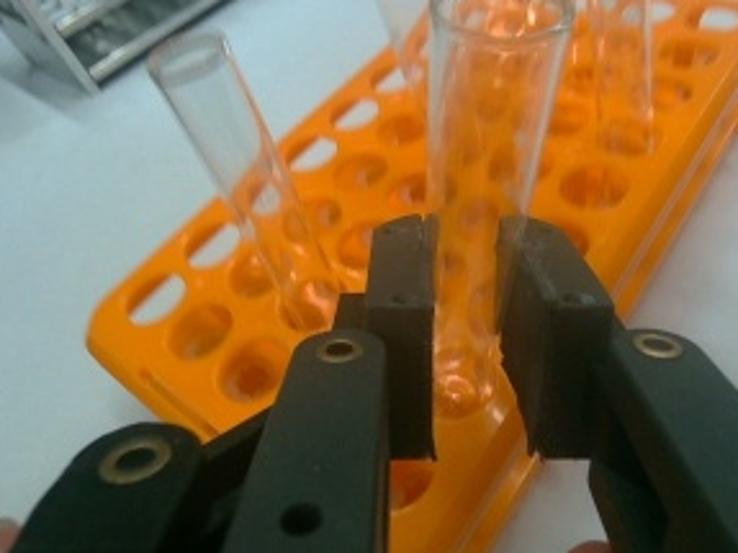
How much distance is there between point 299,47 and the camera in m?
0.340

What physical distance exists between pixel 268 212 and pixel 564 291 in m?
0.070

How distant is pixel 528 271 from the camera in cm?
8.4

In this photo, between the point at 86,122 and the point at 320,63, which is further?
the point at 86,122

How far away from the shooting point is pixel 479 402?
3.92 inches

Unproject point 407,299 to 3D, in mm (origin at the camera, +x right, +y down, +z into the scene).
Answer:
(6, 3, 80)

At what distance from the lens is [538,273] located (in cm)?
8.2

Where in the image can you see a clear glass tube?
(484, 155)

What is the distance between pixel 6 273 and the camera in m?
0.277

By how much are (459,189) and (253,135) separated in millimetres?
53

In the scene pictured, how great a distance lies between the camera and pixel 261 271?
0.165 m

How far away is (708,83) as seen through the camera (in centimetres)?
15.8

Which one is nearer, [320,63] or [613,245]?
[613,245]

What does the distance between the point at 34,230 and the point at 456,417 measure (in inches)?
10.60

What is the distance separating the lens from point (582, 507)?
0.477 feet

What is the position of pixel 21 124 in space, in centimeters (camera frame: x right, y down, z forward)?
(-21.5, -9.5, 36.8)

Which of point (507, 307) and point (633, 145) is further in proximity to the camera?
point (633, 145)
